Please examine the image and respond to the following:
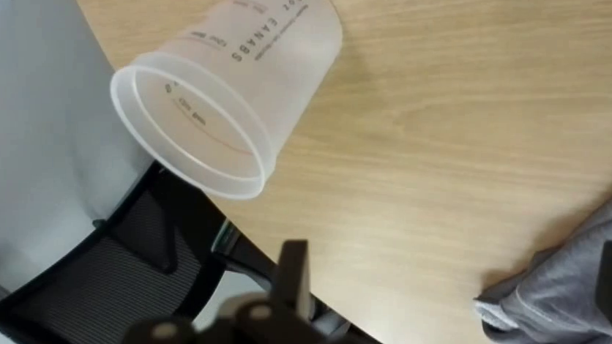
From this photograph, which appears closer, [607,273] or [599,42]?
[607,273]

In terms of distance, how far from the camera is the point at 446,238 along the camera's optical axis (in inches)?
17.38

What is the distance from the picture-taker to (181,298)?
1.106 meters

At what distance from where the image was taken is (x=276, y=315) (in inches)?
4.48

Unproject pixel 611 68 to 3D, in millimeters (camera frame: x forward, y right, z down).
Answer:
(259, 152, -52)

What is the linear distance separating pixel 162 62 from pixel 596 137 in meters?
0.234

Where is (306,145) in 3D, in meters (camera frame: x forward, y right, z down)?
(0.445, 0.001, -0.022)

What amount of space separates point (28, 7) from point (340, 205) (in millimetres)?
1096

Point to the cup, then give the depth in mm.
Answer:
[244,72], 259 mm

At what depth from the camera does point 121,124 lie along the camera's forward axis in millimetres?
1465

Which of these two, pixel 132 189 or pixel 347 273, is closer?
pixel 347 273

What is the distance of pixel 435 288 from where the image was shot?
51.3cm

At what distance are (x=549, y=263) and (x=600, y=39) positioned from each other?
172 mm

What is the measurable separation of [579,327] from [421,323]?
234 millimetres

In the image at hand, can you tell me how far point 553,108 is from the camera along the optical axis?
293 mm

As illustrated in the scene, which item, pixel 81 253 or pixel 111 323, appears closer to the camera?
pixel 111 323

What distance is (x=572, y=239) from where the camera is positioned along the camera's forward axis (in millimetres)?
349

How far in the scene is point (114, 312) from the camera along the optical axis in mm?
1098
